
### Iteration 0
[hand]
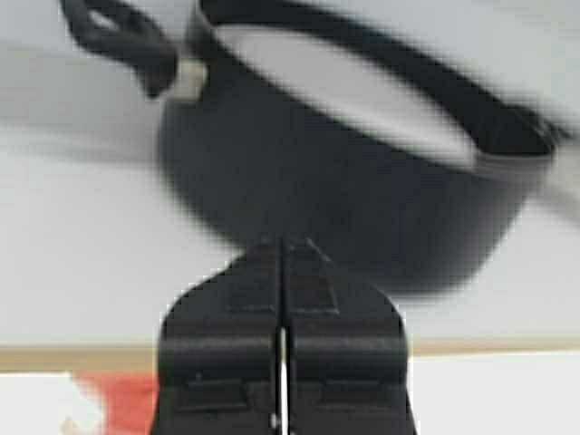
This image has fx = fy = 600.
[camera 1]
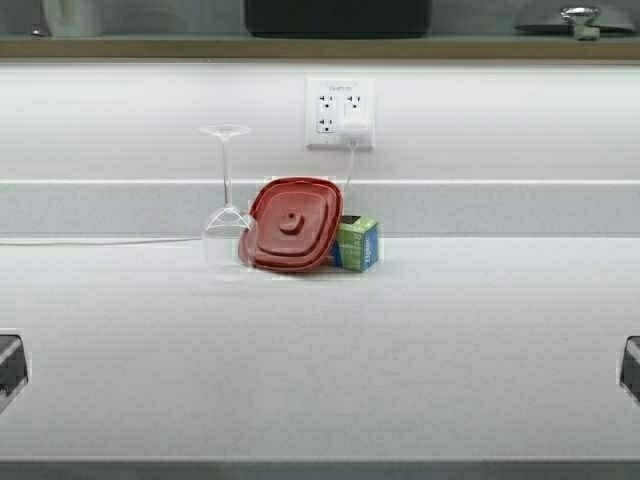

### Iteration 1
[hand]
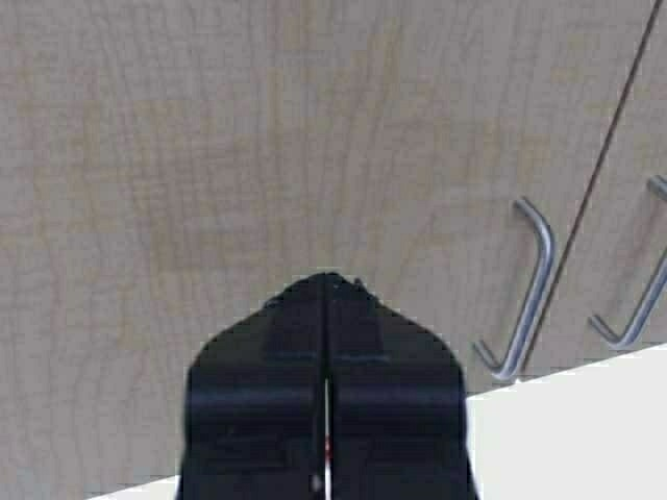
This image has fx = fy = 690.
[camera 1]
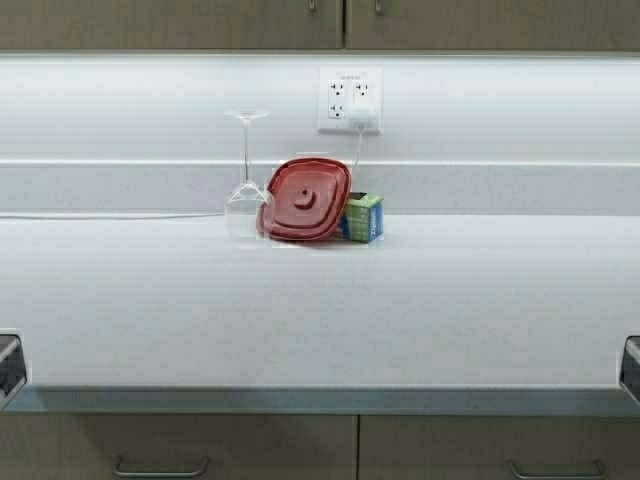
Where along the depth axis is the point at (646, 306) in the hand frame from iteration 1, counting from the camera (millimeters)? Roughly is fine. 393
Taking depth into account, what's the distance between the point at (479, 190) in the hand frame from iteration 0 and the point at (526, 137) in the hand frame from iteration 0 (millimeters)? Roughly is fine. 206
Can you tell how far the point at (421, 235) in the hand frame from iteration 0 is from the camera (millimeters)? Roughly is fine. 343
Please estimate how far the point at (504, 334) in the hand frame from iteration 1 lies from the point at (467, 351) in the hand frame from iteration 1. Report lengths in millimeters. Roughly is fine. 24
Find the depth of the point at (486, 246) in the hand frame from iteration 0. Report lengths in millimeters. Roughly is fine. 383
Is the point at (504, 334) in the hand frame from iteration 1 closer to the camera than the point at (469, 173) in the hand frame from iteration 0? Nope.
